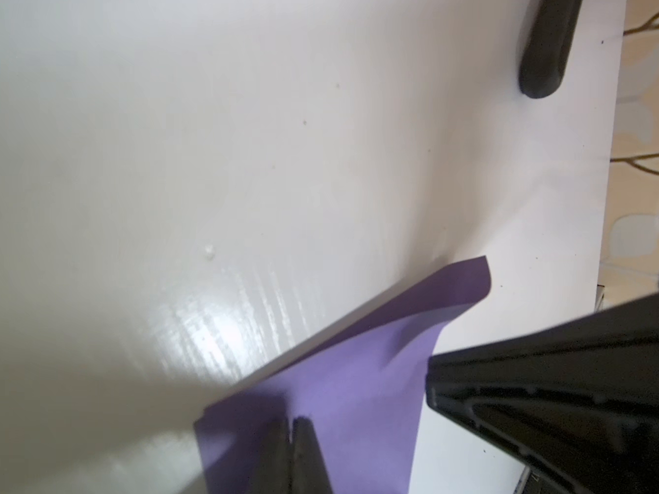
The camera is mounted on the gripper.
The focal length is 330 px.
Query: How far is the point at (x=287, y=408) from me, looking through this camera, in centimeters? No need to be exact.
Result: About 9 centimeters.
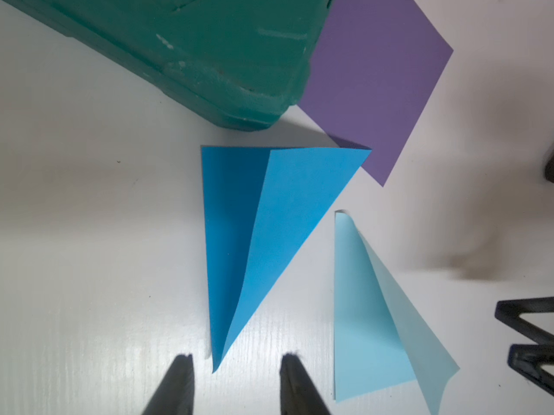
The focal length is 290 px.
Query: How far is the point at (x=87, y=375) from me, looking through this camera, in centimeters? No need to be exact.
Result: About 16 centimeters.
